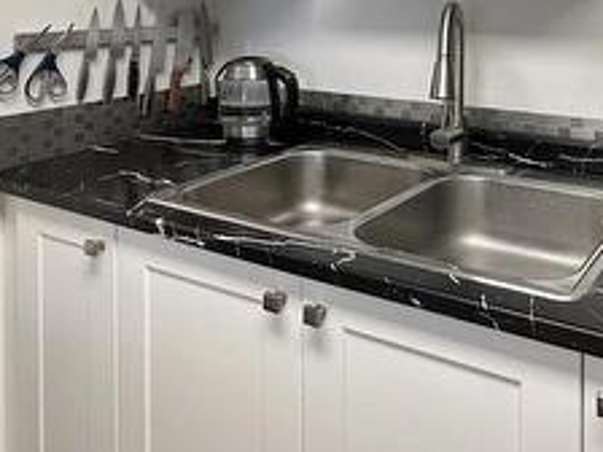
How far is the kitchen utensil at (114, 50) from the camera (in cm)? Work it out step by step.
Edge pixels: (121, 0), (110, 101)
Physical size across the view ≈ 27.8 cm
Apparent size = √((121 - 110)² + (101 - 0)²) = 102 px
Focal length ≈ 780 px
Distance = focal length · physical size / apparent size = 780 · 27.8 / 102 = 212.6 cm
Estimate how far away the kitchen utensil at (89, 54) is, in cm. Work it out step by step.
Edge pixels: (92, 10), (84, 102)
Physical size across the view ≈ 24.0 cm
Apparent size = √((92 - 84)² + (102 - 10)²) = 92 px
Distance = focal length · physical size / apparent size = 780 · 24.0 / 92 = 203.5 cm
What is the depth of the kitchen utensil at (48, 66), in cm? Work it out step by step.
Edge pixels: (49, 26), (44, 103)
Physical size across the view ≈ 19.1 cm
Apparent size = √((49 - 44)² + (103 - 26)²) = 77 px
Distance = focal length · physical size / apparent size = 780 · 19.1 / 77 = 193.5 cm
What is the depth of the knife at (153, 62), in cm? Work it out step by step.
Edge pixels: (154, 19), (148, 116)
Physical size across the view ≈ 27.6 cm
Apparent size = √((154 - 148)² + (116 - 19)²) = 97 px
Distance = focal length · physical size / apparent size = 780 · 27.6 / 97 = 221.9 cm
